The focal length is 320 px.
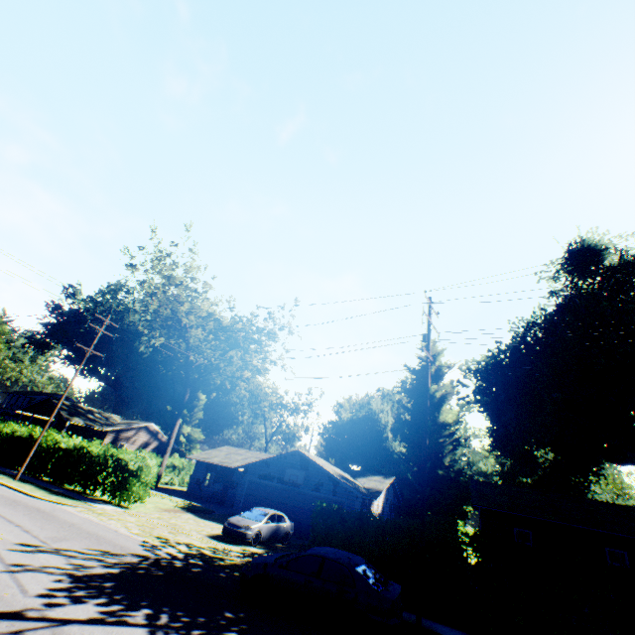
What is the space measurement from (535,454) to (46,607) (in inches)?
1632

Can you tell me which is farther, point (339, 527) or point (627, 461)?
point (627, 461)

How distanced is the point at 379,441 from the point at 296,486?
33497 mm

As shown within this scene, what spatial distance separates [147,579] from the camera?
9.30 m

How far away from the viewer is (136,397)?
225 feet

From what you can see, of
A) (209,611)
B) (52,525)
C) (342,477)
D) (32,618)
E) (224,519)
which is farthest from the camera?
(342,477)

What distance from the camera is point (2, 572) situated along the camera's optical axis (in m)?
7.79

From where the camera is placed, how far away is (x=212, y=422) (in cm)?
7275

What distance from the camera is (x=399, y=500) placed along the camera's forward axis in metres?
35.1

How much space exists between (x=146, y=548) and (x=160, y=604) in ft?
17.4

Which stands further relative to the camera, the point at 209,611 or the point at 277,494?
the point at 277,494

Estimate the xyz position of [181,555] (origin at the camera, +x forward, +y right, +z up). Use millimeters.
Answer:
(12297, -5284, -9203)

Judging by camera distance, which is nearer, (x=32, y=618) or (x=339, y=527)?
(x=32, y=618)

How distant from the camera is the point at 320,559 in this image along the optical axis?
31.2 ft

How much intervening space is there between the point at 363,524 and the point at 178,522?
1155 cm

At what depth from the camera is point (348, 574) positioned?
903 centimetres

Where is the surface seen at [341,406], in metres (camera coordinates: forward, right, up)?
(71.69, 5.49, -20.05)

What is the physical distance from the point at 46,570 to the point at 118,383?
68038 mm

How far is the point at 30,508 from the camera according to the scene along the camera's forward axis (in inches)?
562

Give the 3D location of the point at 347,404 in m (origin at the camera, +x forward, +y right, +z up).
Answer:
(70.94, 6.76, -19.40)

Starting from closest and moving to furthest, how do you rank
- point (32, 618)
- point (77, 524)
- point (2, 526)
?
point (32, 618), point (2, 526), point (77, 524)

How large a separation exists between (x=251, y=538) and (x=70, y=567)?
937cm

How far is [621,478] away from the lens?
70625mm
